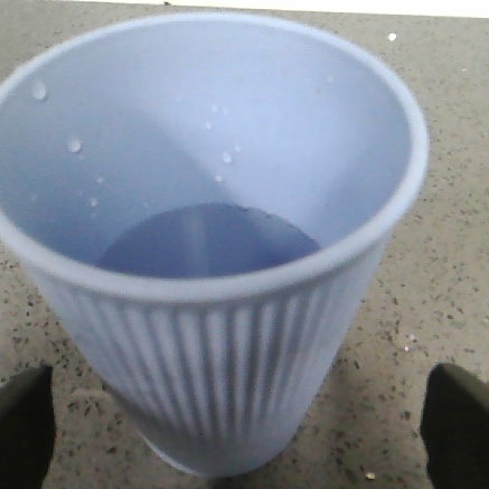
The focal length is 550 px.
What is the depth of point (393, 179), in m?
0.10
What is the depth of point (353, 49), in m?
0.12
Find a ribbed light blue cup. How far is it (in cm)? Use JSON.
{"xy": [113, 131], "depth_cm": 13.2}
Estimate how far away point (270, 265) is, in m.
0.15
